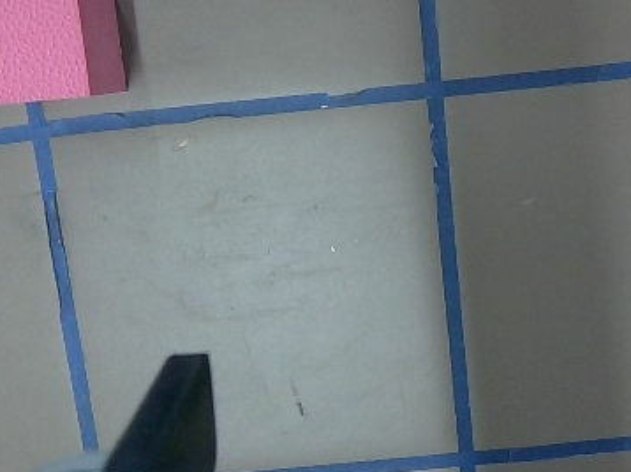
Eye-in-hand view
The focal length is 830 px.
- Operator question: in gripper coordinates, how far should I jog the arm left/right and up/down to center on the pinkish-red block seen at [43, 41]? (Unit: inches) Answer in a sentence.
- To line the gripper up with the pinkish-red block seen at [43, 41] in its own frame, it should move 8.0 inches to the left and 1.8 inches up.
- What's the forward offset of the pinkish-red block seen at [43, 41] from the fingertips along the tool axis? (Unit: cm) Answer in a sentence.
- The gripper's remaining advance to be level with the pinkish-red block seen at [43, 41] is 28.1 centimeters.
